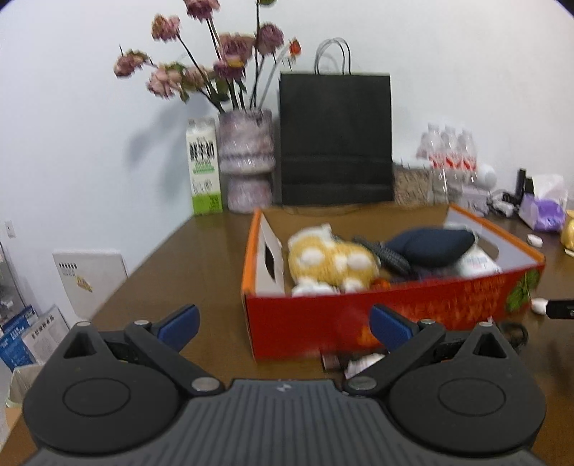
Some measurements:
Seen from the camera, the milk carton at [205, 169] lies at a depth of 606 mm.
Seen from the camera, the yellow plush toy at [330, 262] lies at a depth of 287 mm.
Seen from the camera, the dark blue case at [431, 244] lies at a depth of 269 mm.
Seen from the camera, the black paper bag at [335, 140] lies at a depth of 559 mm.
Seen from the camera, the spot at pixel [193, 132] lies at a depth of 574 mm.
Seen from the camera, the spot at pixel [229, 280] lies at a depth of 345 mm.
